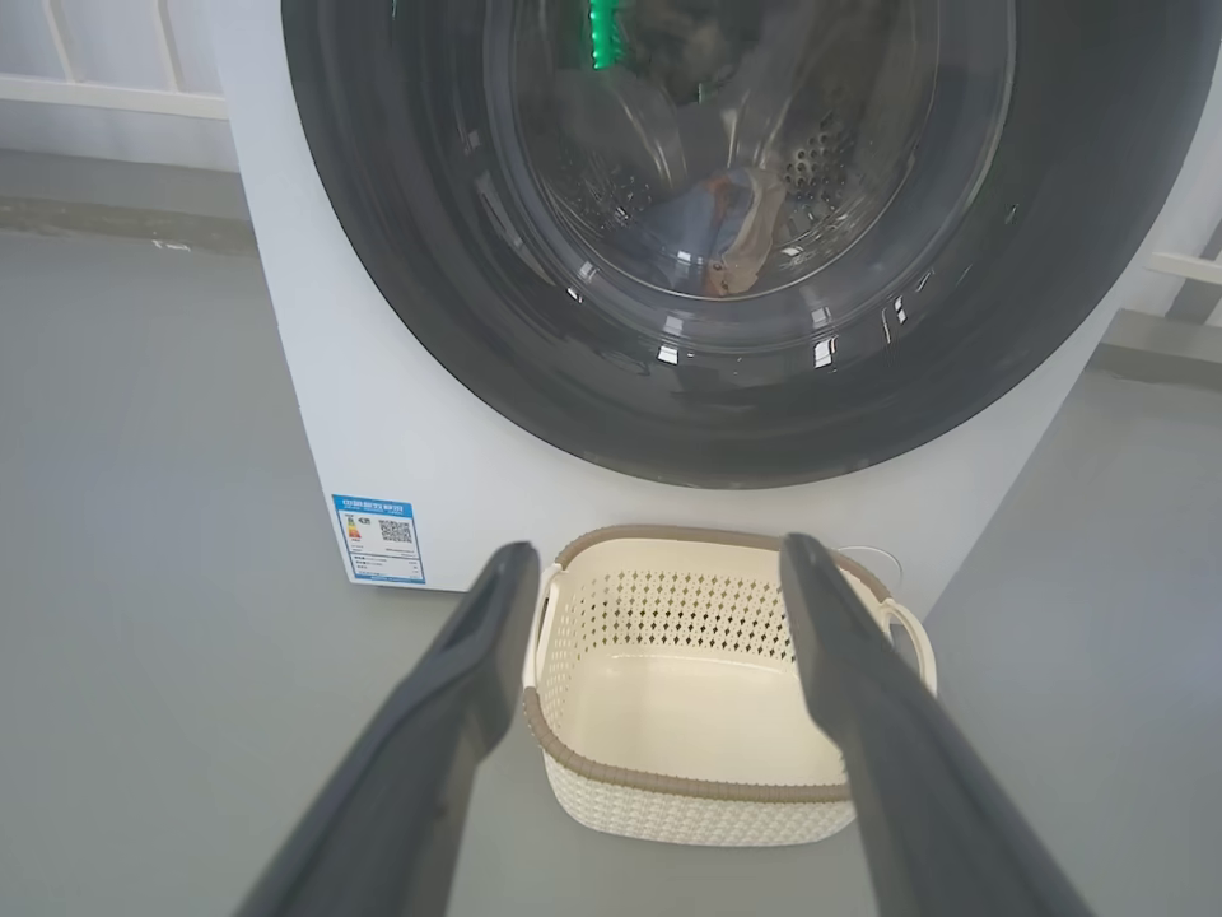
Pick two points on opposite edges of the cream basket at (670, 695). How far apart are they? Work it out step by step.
True size ~ 23.7 cm
Endpoints: (621, 528), (715, 845)
Size in the image = sqrt((715 - 621)**2 + (845 - 528)**2) = 331 px
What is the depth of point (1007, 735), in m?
0.563
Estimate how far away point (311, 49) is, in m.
0.269
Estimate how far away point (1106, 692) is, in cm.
62.0
